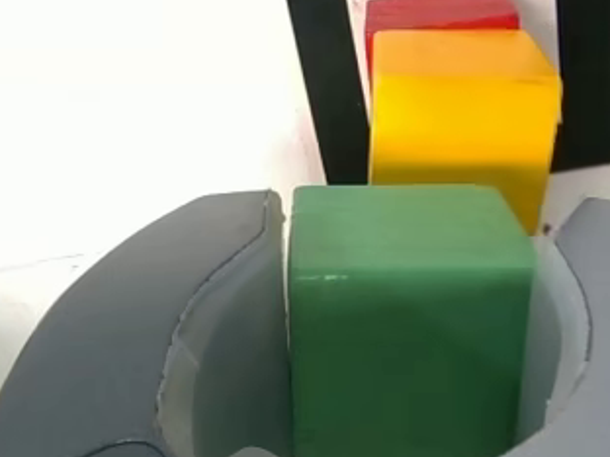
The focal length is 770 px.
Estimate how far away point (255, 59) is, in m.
0.245
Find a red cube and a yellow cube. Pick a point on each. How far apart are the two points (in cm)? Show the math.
Red cube: at (476, 4), depth ~ 20.7 cm
Yellow cube: at (468, 100), depth ~ 16.2 cm
Offset in the image plane ~ 3.8 cm
Depth offset = 20.7 - 16.2 = 4.5 cm
Total distance = sqrt(offset in the image plane**2 + depth offset**2) = sqrt(3.8**2 + 4.5**2) = 5.9 cm
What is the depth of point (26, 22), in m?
0.246
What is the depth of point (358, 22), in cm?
23.6
